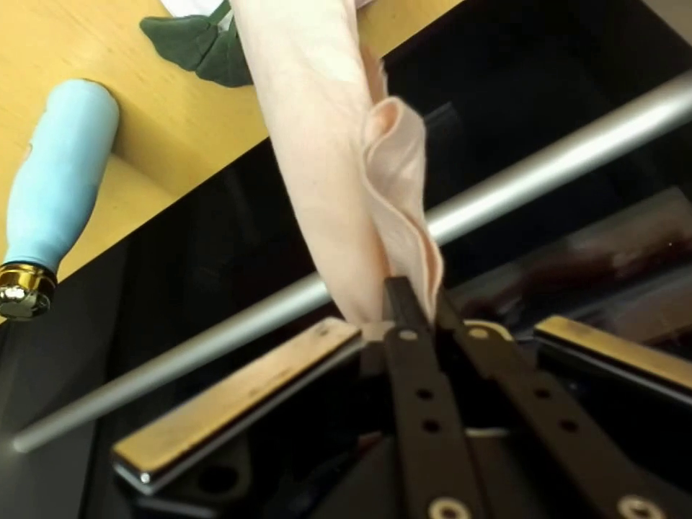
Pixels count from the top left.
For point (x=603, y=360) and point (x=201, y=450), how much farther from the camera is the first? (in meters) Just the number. 0.028
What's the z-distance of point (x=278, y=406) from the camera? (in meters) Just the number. 0.100
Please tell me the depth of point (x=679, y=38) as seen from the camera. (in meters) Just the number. 0.417
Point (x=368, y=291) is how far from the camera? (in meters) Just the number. 0.169
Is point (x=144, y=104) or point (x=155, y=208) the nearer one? point (x=144, y=104)
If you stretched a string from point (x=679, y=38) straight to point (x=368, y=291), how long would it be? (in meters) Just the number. 0.395
